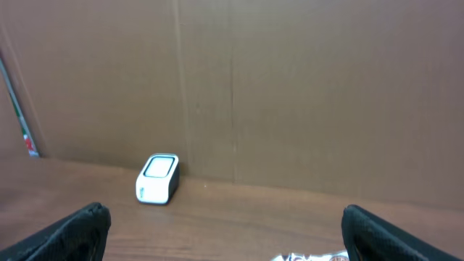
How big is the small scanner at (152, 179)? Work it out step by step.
Real size ≈ 10.9 cm
Edges: (137, 179), (178, 179)
Size in the image = 178 - 137 = 41 px
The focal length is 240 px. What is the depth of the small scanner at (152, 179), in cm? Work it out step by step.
Depth = focal length × real size / size in the image = 240 × 10.9 / 41 = 63.8 cm
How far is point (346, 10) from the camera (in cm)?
47.8
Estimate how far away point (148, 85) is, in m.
0.673
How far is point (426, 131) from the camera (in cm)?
52.0
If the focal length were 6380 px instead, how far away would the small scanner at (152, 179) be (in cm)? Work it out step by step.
Depth = focal length × real size / size in the image = 6380 × 10.9 / 41 = 1696.1 cm
